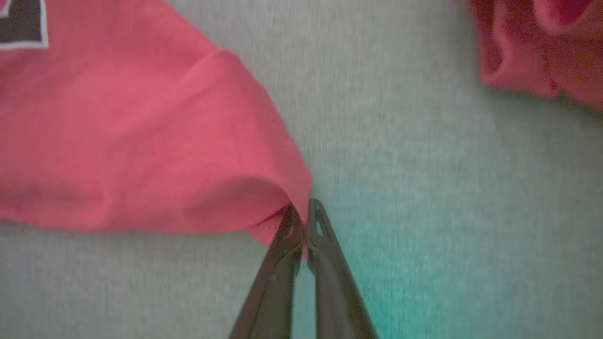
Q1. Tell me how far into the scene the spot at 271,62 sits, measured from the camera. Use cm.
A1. 13.3 cm

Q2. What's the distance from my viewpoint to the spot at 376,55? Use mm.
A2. 127 mm

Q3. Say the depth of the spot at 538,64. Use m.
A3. 0.091 m

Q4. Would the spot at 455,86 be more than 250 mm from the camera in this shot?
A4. no

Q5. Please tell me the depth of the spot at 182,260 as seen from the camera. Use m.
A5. 0.121 m

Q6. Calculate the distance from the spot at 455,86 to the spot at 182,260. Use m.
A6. 0.169 m

